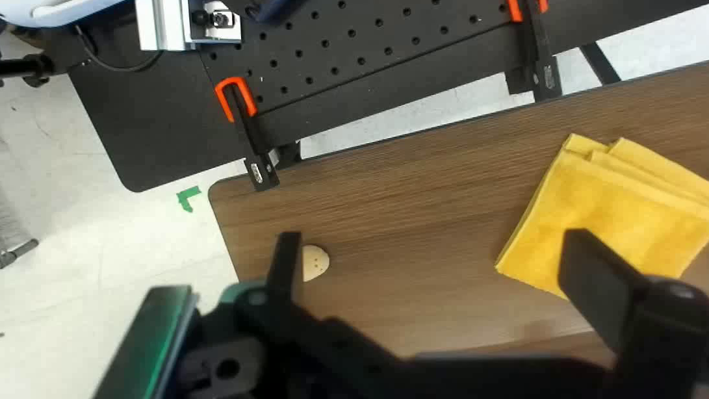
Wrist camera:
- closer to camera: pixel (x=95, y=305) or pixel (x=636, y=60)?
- That would be pixel (x=636, y=60).
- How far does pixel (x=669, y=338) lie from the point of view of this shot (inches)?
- That's 3.6 in.
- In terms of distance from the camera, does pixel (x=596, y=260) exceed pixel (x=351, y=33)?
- No.
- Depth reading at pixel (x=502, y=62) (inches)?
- The depth is 16.9 in.
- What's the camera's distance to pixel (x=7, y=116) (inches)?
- 52.4 in from the camera.
